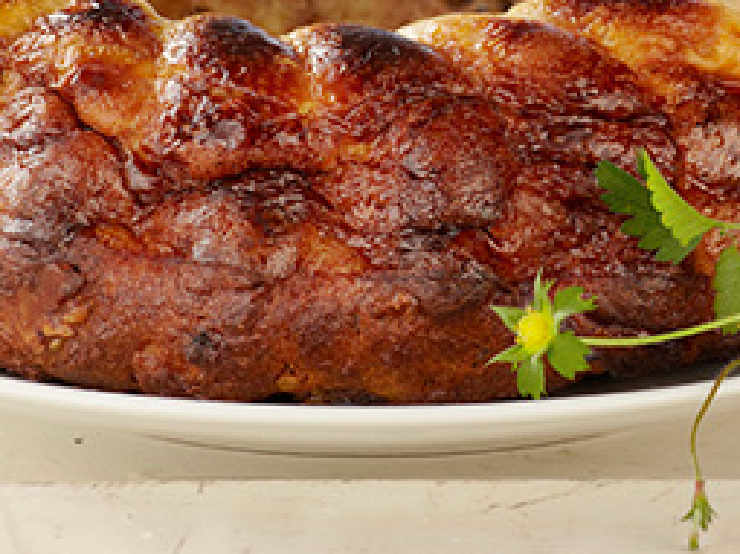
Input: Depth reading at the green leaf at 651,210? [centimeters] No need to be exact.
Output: 60
